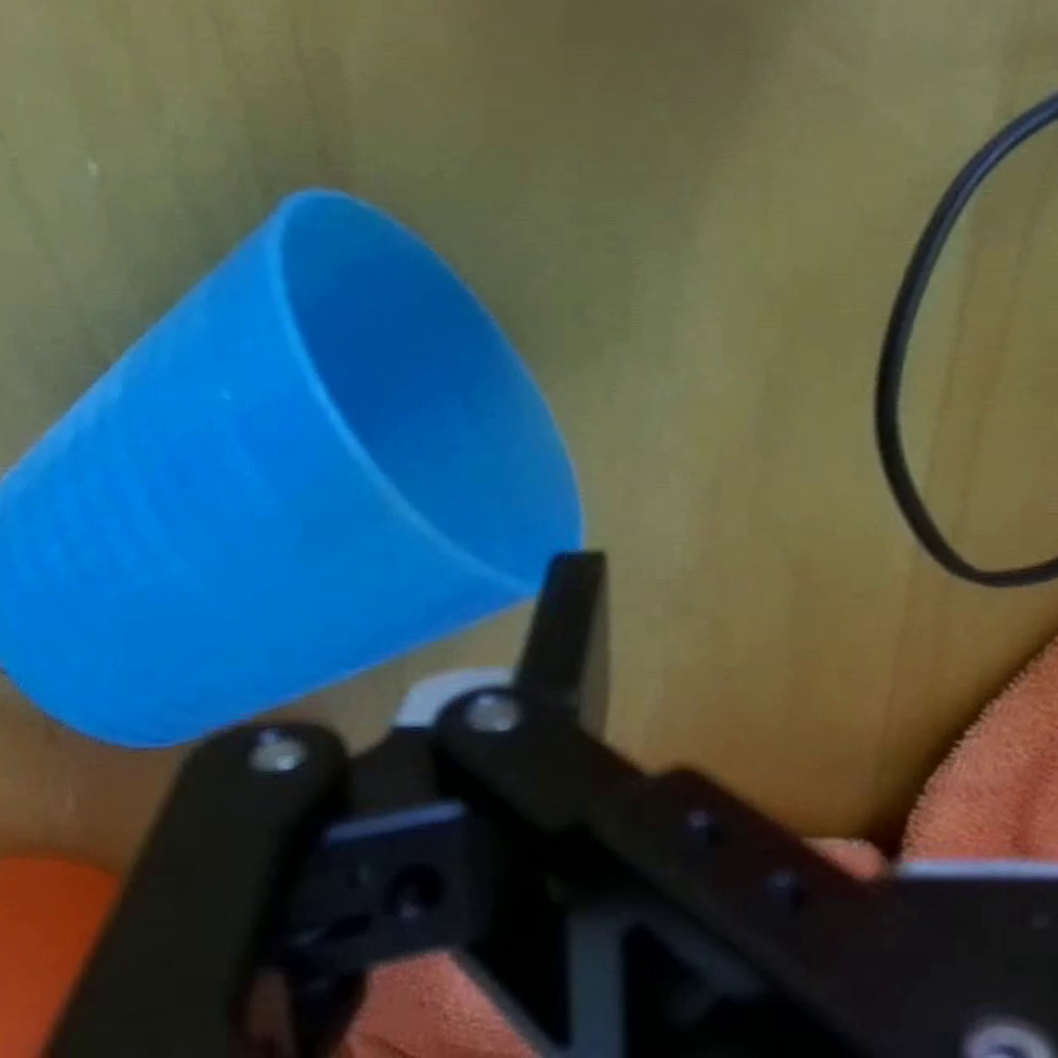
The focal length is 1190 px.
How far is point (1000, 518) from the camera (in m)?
0.294
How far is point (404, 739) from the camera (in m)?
0.120
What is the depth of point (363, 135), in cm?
21.5
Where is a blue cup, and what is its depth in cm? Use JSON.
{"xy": [293, 498], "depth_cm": 16.9}
